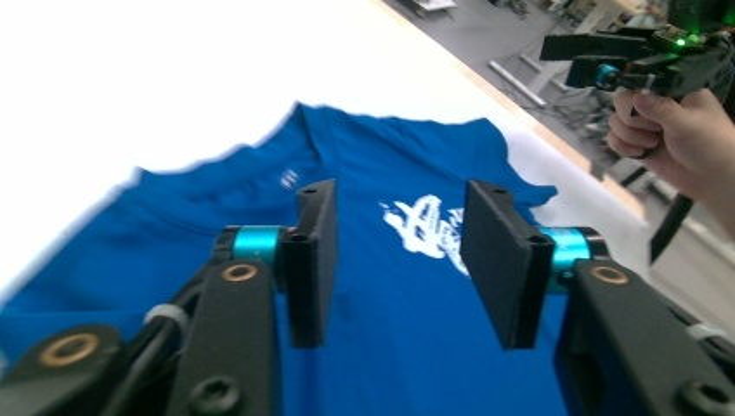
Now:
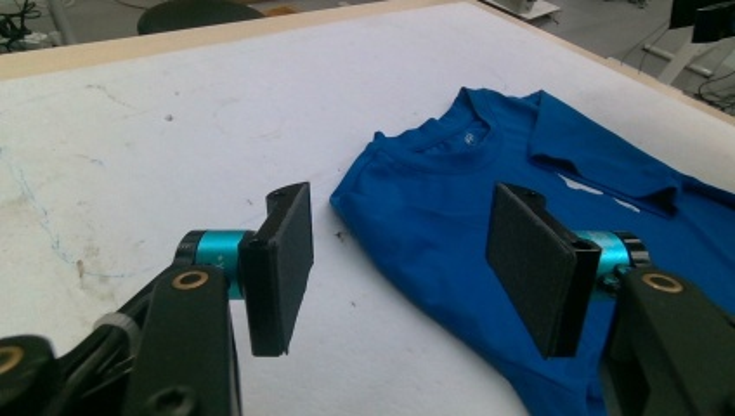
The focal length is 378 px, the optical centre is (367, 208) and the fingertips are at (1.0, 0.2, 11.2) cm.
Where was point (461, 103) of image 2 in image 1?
[295, 123]
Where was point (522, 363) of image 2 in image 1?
out of view
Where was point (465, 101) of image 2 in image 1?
[299, 121]
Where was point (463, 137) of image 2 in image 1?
[279, 177]
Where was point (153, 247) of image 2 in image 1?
out of view
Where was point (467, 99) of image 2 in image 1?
[301, 119]
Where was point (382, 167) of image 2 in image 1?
[131, 229]
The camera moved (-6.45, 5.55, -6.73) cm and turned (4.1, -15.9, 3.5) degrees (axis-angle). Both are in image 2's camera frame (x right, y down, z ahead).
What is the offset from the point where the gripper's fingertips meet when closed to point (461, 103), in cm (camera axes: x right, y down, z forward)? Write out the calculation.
Same point in image 1: (295, 123)
Lens distortion: small
With the camera's turn undone = (295, 123) rotated by (-4.1, 15.9, -3.5) degrees = (397, 153)
Disparity in x = 397 - 461 = -64 px
Pixels from centre = 397 - 367 = 30 px
Depth = (focal length * move right - pixels from centre * move ahead) / disparity = (378 * (-6.45) - 30 * (-6.73)) / (-64) = (-2438.1 - (-201.9)) / (-64) = -2236.2 / (-64) = 34.9 cm
Right of the camera = (x - centre x) * depth / focal length = (461 - 367) * 34.9 / 378 = 8.7 cm
Down from the camera = (y - centre y) * depth / focal length = (103 - 208) * 34.9 / 378 = -9.7 cm
Offset = (right, down, depth) - fingertips = (8.7, -9.7, 34.9) - (1.0, 0.2, 11.2) = (7.7, -9.9, 23.7) cm
Is that point where the fingertips would close? no
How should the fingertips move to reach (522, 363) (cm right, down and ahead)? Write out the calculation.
Same point in image 1: out of view, so can't triangulate
Estimated depth ≈ 17.6 cm
Right of the camera = (x - centre x) * depth / focal length = (522 - 367) * 17.6 / 378 = 7.2 cm
Down from the camera = (y - centre y) * depth / focal length = (363 - 208) * 17.6 / 378 = 7.2 cm
Offset = (right, down, depth) - fingertips = (7.2, 7.2, 17.6) - (1.0, 0.2, 11.2) = (6.2, 7.0, 6.4) cm
Is that point where the fingertips would close? no
